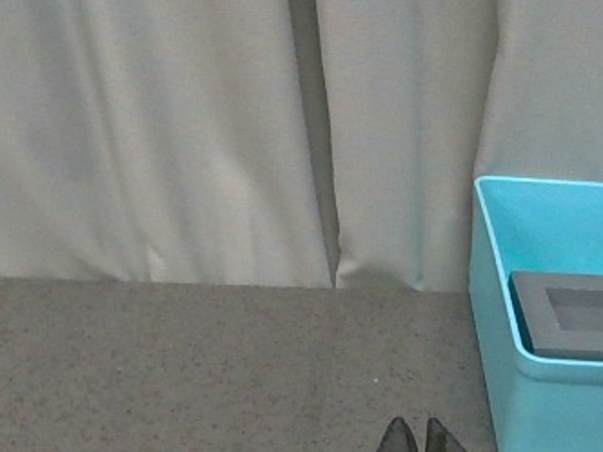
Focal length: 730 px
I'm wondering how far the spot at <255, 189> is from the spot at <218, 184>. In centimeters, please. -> Roughly 3.0 cm
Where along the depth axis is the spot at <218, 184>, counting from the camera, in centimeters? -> Roughly 60.5 cm
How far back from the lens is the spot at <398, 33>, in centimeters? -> Roughly 52.4 cm
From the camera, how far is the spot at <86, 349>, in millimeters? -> Roughly 554 mm
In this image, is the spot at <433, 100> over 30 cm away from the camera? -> Yes
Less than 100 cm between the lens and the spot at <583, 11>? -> Yes
